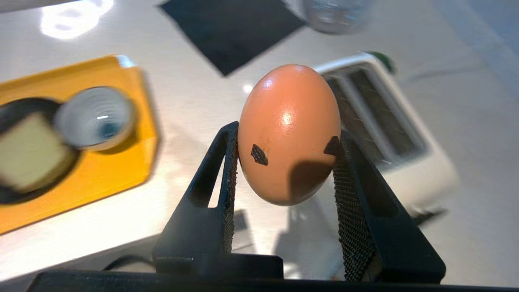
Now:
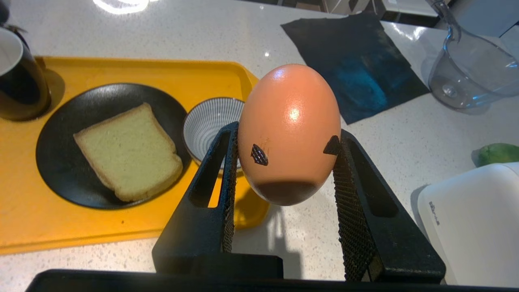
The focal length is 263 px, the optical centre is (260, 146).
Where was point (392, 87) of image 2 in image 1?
[268, 31]
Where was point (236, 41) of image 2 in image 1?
[117, 34]
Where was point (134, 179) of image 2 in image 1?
[31, 173]
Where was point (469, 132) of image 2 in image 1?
[345, 51]
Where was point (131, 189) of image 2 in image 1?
[29, 180]
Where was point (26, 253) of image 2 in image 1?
out of view
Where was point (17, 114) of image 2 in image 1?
out of view
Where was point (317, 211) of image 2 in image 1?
[197, 158]
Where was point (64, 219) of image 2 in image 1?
out of view
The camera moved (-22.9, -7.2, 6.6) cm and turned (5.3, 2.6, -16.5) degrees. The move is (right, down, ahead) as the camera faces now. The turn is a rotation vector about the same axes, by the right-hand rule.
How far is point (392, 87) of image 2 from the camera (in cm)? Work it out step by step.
Same point in image 1: (268, 31)
Lens distortion: small
Without the rotation = (268, 31) rotated by (-5.3, -2.6, 16.5) degrees = (284, 64)
Shift in x = 284 − 392 = -108 px
Pixels from centre = 284 − 260 = 24 px
Depth = (focal length × move right − pixels from centre × move ahead) / shift = (263 × (-22.9) − 24 × 6.6) / (-108) = (-6022.7 − 158.4) / (-108) = -6181.1 / (-108) = 57.2 cm
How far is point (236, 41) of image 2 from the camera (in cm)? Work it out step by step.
Same point in image 1: (117, 34)
Lens distortion: small
Without the rotation = (117, 34) rotated by (-5.3, -2.6, 16.5) degrees = (142, 23)
Shift in x = 142 − 236 = -94 px
Pixels from centre = 142 − 260 = -118 px
Depth = (focal length × move right − pixels from centre × move ahead) / shift = (263 × (-22.9) − (-118) × 6.6) / (-94) = (-6022.7 − (-778.8)) / (-94) = -5243.9 / (-94) = 55.8 cm
